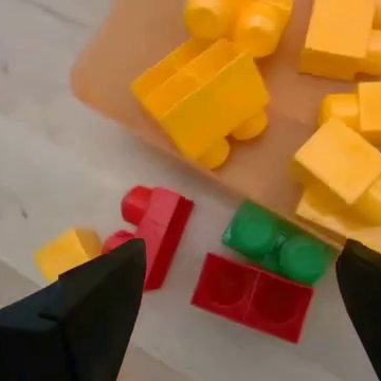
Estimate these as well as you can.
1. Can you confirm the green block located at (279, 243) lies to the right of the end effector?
Yep
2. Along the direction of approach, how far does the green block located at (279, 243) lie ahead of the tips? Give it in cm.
Approximately 9.7 cm
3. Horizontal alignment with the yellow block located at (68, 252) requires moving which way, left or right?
Left
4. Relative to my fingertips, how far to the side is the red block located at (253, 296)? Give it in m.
Right by 0.015 m
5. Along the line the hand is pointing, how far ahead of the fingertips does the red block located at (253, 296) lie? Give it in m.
Approximately 0.074 m
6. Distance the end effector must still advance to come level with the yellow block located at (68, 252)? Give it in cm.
Approximately 10.0 cm
